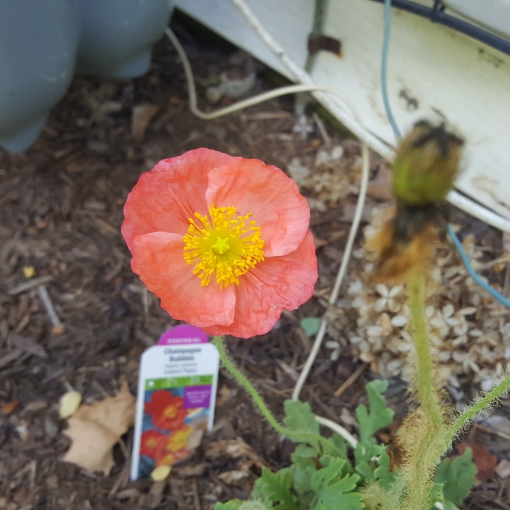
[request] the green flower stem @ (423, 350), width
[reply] Approximately 0.2 in
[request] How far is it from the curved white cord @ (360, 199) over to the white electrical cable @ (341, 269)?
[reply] Approximately 1.9 in
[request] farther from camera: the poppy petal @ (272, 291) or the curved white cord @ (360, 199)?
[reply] The curved white cord
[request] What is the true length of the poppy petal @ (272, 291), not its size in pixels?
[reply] Approximately 2.2 in
